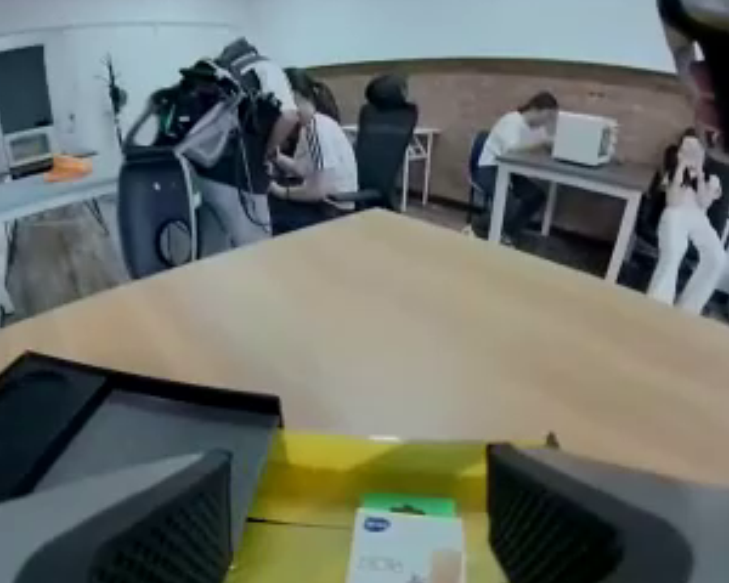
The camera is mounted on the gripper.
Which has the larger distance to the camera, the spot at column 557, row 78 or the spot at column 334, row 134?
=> The farther one is the spot at column 557, row 78.
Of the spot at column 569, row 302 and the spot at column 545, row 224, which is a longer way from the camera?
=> It would be the spot at column 545, row 224.
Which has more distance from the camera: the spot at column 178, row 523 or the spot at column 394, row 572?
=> The spot at column 394, row 572.
